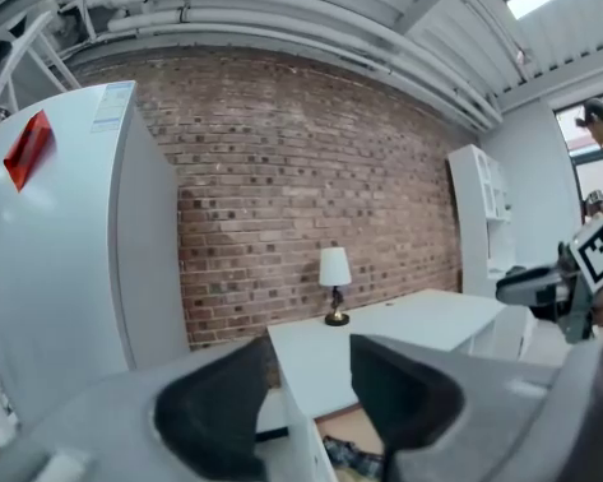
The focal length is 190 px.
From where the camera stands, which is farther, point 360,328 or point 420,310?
point 420,310

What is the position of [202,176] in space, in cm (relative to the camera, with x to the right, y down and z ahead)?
(-48.6, -31.7, 85.7)

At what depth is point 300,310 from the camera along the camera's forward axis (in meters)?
0.983

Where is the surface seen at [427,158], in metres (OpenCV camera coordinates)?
(1.086, -0.710, 1.417)

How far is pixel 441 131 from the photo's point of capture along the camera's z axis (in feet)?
5.107

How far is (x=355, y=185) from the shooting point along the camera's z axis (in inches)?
44.81

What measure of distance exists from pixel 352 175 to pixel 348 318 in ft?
2.717

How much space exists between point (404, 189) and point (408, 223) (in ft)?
0.833

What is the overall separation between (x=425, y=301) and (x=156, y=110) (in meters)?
1.900

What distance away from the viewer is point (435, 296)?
1.095 m

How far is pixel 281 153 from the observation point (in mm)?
995

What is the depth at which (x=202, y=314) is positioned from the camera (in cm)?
82.3

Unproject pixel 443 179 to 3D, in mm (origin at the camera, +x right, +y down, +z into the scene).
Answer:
(1279, -562, 1476)

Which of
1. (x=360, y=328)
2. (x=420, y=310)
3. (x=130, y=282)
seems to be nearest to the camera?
(x=130, y=282)

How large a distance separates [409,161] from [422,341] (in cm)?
129.1

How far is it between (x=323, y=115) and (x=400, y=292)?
1286mm

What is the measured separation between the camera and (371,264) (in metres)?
1.148

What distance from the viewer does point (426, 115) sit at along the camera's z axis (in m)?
1.491

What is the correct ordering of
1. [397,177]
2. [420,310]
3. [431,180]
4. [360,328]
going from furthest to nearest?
[431,180] → [397,177] → [420,310] → [360,328]

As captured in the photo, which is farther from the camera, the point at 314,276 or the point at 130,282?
the point at 314,276

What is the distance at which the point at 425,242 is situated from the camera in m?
1.332

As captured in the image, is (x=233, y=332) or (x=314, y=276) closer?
(x=233, y=332)

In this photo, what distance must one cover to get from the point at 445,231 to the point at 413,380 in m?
1.841
